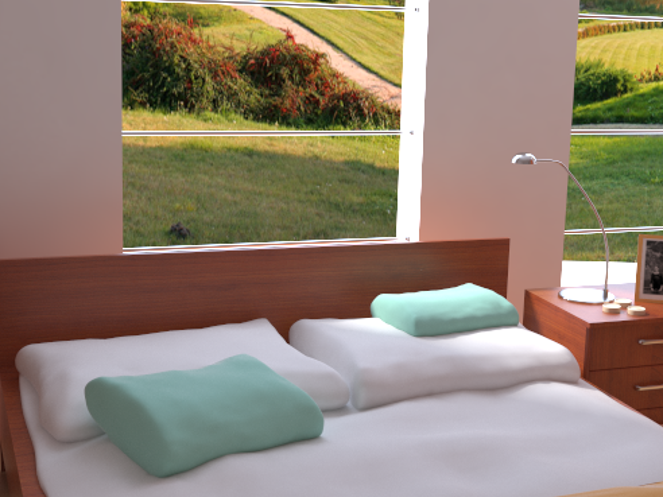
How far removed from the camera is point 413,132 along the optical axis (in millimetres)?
3681

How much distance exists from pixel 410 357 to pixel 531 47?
125cm

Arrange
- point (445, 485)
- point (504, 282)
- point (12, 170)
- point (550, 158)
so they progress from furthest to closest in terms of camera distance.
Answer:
point (550, 158) > point (504, 282) > point (12, 170) > point (445, 485)

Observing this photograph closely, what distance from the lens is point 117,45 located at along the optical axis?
3284 millimetres

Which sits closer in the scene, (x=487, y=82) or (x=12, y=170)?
(x=12, y=170)

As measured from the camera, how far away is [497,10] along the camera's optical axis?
360 centimetres

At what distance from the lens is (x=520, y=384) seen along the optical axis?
292 centimetres

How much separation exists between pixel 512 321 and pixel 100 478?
4.03ft

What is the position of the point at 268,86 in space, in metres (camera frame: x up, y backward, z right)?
(0.75, -5.58, -0.29)

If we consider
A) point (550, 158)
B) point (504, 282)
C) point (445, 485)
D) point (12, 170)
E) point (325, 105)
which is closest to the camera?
point (445, 485)

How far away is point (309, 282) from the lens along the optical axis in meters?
3.33

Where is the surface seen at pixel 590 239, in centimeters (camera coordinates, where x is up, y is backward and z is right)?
(5, -594, 131)

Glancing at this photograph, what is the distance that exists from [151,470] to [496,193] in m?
1.72

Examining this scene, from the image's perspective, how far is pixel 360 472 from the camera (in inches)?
94.4

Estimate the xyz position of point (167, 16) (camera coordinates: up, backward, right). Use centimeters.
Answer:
(103, -538, -72)

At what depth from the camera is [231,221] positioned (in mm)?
5663

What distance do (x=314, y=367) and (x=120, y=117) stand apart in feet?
3.15

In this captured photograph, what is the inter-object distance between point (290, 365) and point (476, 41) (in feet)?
4.24

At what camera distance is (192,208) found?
220 inches

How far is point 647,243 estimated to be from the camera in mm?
3320

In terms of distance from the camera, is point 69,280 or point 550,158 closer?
point 69,280

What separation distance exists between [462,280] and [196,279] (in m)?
0.78

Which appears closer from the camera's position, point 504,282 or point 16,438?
point 16,438
